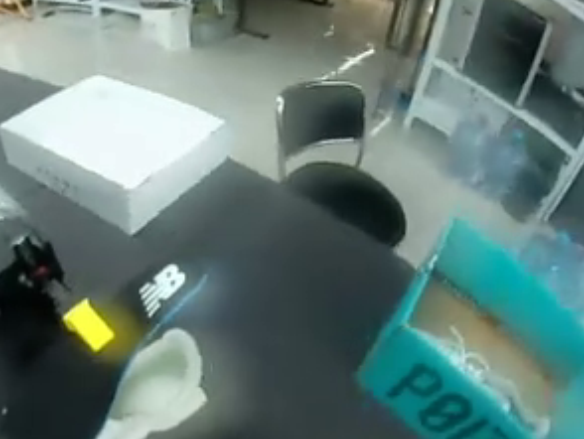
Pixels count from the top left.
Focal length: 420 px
[INFO] the point at x=86, y=366 camera distance (inches): 11
[INFO] depth of the point at x=183, y=8 (inches): 119
[INFO] the point at x=161, y=74 depth value (inches): 111
